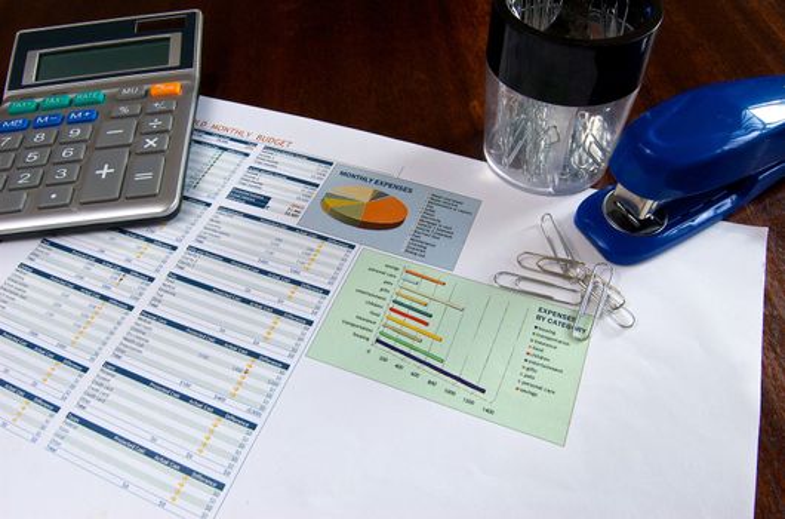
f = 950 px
Input: How long is the bar chart at (456,344), measured along its longest visible side?
Output: 9.1 cm
Input: The blue stapler at (687,168) — how wide is it in reality?
Output: 4.6 cm
Input: Measure longest side of the calculator display screen at (102,60).
Output: 5.9 cm
